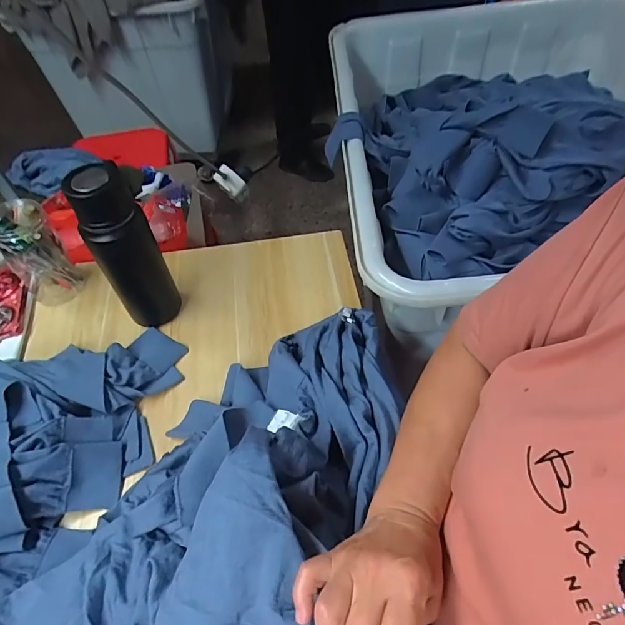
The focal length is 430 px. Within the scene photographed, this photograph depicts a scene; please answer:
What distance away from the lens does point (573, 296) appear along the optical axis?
25.9 cm

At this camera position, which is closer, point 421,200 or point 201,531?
point 201,531

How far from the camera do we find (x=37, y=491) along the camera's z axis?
0.46m

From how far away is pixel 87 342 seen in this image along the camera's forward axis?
662 mm

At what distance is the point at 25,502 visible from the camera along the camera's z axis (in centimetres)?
45.4

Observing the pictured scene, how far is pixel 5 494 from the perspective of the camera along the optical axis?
0.44 meters

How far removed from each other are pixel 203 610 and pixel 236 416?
0.664 ft

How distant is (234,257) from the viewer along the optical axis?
0.74 metres

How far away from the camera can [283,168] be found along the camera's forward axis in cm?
197.4

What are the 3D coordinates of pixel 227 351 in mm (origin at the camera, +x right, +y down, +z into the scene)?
(-128, 59, 633)

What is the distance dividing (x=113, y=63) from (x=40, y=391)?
1436 millimetres

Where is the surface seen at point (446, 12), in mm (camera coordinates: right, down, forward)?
(325, -728, 1083)

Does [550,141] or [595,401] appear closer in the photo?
[595,401]

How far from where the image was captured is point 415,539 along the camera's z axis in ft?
0.95

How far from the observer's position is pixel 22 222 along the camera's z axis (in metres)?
0.62

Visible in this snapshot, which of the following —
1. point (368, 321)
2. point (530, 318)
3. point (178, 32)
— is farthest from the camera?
point (178, 32)

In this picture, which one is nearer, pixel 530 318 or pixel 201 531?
pixel 530 318

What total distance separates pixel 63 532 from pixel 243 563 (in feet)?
0.96

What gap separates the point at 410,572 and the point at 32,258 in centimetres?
67.6

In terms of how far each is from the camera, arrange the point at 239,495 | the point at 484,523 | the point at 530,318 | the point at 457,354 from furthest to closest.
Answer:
the point at 457,354
the point at 239,495
the point at 530,318
the point at 484,523

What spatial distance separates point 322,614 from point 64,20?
1.76m

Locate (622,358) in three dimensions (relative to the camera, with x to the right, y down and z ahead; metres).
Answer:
(0.157, 0.024, 0.218)

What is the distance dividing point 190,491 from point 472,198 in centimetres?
59.7
